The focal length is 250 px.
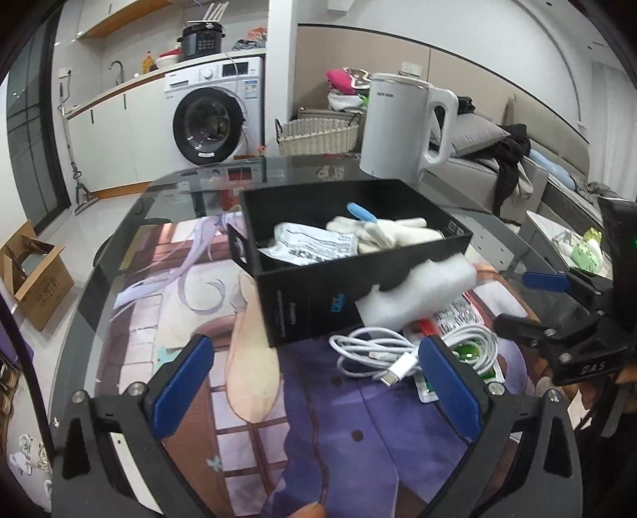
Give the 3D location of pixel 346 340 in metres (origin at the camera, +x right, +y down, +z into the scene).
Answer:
(0.018, 0.046, 0.143)

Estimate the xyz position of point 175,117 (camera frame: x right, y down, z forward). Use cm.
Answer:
(-83.2, -86.1, 106.4)

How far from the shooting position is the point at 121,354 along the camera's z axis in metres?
0.148

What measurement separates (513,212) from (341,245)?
1.800 meters

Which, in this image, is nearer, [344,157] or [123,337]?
[123,337]

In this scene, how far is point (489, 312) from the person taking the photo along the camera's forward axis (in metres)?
0.205

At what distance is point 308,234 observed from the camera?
0.222 metres

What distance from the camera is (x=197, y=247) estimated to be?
263mm

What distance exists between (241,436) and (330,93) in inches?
68.69

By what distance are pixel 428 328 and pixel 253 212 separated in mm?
185

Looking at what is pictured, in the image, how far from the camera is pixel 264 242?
24.5cm

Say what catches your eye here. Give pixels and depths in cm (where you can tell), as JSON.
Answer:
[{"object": "black box", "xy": [319, 287], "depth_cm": 14.8}, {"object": "white kettle", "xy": [402, 132], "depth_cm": 40.7}, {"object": "coiled white cable", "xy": [402, 355]}, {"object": "white glove", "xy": [394, 233], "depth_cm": 21.4}, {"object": "silver packet", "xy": [315, 247], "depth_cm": 20.7}, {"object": "washing machine", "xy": [215, 120], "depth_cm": 120.8}]

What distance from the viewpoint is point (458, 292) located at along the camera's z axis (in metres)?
0.156

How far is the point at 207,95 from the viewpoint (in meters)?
0.990

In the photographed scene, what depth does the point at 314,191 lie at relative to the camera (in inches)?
9.22

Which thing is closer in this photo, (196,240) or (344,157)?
(196,240)

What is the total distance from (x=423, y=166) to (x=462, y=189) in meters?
1.051

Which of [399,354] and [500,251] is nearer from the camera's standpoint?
[399,354]
